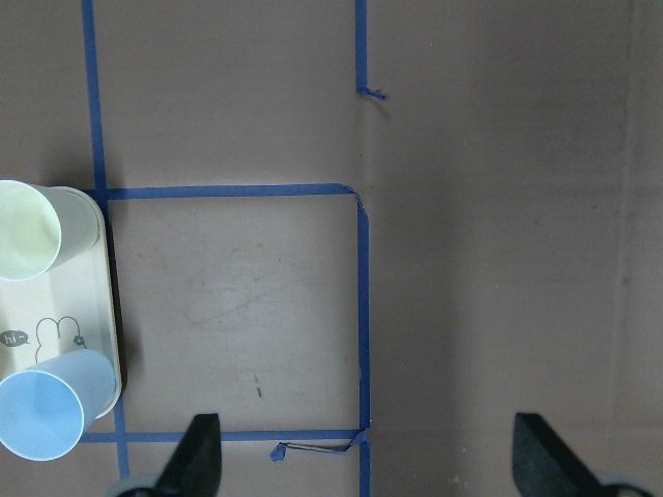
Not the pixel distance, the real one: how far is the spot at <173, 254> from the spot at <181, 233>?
2.1 centimetres.
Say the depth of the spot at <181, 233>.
44.8 centimetres.
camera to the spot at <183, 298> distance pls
45.7 centimetres.
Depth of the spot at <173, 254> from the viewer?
45.1 centimetres.
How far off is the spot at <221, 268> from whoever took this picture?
45.2 centimetres.
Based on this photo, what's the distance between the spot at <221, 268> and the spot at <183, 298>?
4.7 centimetres.
